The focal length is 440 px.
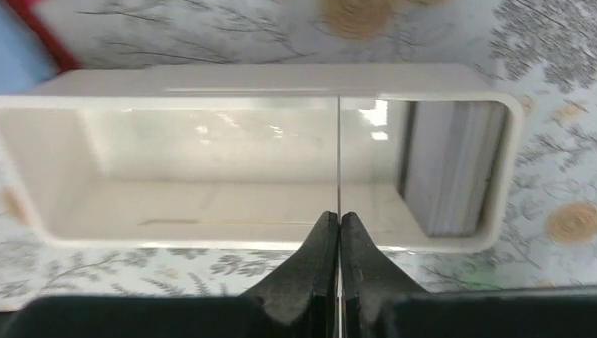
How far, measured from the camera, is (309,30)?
24.8 centimetres

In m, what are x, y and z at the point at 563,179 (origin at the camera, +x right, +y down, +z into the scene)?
(0.179, 0.007, 0.276)

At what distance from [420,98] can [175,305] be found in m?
0.182

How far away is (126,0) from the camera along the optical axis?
10.02 inches

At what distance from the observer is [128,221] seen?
282mm

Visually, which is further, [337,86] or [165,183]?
[165,183]

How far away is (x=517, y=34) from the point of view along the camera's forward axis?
23.2cm

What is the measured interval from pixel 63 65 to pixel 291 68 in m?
0.141

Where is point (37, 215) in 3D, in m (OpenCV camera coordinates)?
(-0.151, 0.027, 0.268)

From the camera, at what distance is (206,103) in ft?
0.680

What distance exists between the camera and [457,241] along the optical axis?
0.243 m

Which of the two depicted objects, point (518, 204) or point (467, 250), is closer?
point (467, 250)

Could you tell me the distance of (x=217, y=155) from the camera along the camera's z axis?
297 mm

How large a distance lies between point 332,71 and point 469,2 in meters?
0.083

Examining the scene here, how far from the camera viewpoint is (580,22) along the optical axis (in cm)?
22.3

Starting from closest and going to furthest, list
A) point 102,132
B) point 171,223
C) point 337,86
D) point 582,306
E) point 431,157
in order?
point 582,306, point 337,86, point 431,157, point 171,223, point 102,132

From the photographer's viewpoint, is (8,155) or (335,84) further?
(8,155)

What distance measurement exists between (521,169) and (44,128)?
29.6 cm

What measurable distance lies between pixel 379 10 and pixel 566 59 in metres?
0.112

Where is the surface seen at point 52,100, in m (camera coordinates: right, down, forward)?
(-0.119, -0.033, 0.223)

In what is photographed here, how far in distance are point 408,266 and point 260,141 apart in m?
0.153

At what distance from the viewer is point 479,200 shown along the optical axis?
8.95 inches

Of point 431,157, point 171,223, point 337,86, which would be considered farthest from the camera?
point 171,223
